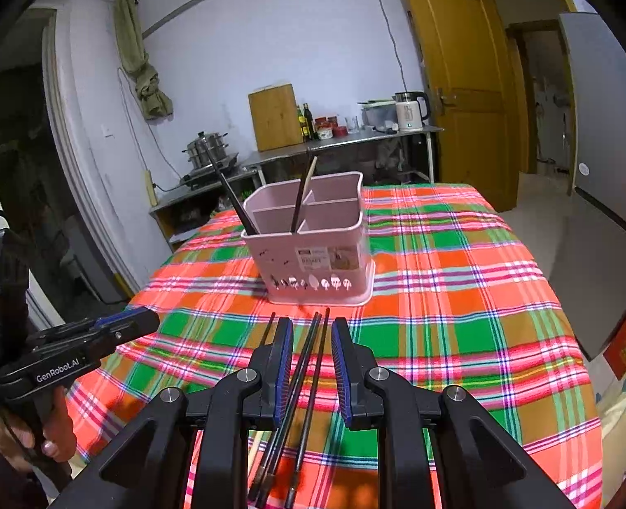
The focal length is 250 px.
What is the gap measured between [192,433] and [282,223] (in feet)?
0.934

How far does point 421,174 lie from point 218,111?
145.9cm

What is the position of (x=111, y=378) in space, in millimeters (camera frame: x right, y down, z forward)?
(-316, 192, 267)

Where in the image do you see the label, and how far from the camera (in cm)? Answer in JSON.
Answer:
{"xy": [326, 259], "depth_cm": 28.7}

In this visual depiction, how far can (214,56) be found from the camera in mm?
1275

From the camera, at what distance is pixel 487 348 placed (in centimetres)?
20.3

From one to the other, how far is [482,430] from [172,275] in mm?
556

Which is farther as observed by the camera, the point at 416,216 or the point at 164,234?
the point at 164,234

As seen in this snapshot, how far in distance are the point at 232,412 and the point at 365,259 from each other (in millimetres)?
263

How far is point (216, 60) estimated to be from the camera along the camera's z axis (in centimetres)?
129.2

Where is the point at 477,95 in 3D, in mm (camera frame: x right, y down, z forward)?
(1091, -1067, 1171)

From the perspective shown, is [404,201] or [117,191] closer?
[404,201]

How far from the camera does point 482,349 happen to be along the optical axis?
0.204 metres

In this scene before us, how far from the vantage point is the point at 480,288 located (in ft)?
0.883

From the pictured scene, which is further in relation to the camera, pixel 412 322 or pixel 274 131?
pixel 274 131

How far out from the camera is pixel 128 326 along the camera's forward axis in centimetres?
14.5

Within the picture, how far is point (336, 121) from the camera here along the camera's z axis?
62.13 inches

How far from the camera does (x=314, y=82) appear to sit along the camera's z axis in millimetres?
1444
